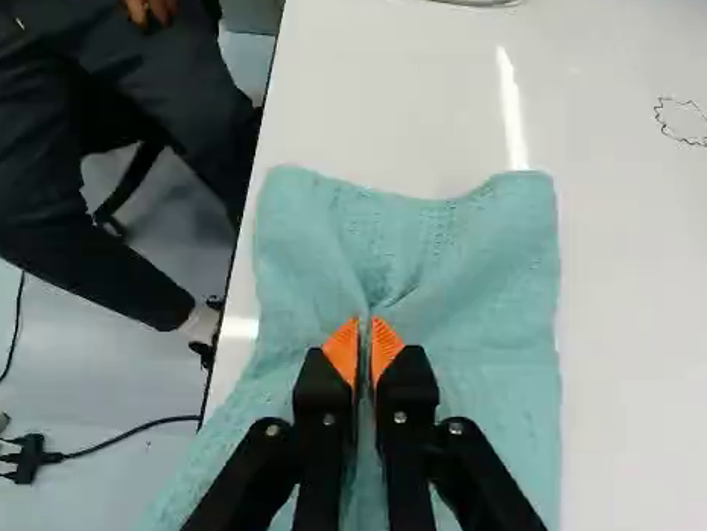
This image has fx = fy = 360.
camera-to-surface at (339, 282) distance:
0.189 meters
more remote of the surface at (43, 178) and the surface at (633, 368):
the surface at (43, 178)
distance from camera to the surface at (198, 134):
0.580 meters
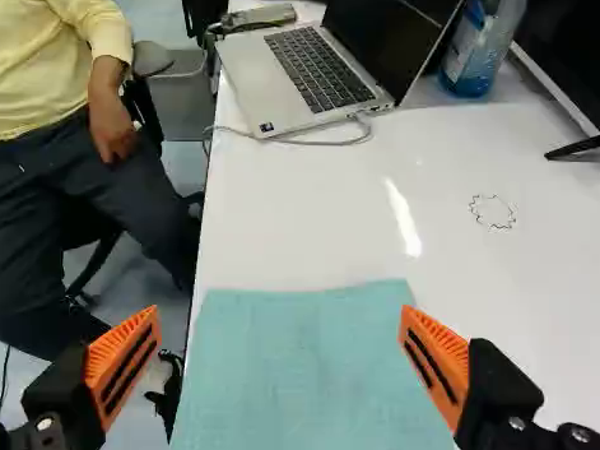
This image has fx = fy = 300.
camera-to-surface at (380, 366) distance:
0.251 meters
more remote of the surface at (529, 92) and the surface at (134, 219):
the surface at (134, 219)
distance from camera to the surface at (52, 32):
0.600 meters
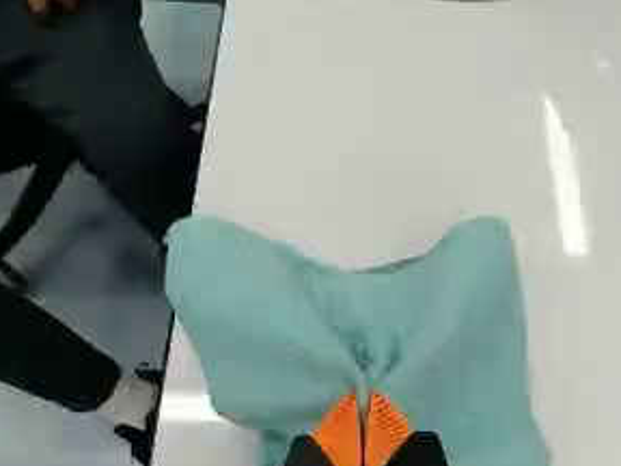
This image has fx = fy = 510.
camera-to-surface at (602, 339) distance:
0.269 meters
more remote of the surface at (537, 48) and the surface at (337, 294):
the surface at (537, 48)
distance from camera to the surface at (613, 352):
0.264 meters
